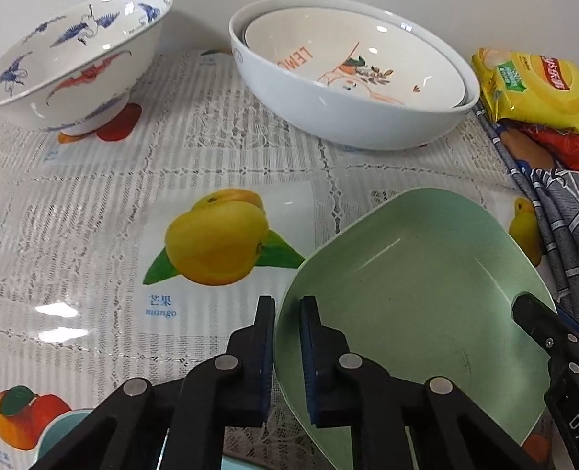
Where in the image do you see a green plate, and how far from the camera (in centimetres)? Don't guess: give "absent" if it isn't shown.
414,280, 15 centimeters
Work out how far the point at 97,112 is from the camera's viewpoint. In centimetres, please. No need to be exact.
17 centimeters
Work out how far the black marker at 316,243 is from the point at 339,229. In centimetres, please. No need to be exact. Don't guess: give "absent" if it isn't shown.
absent
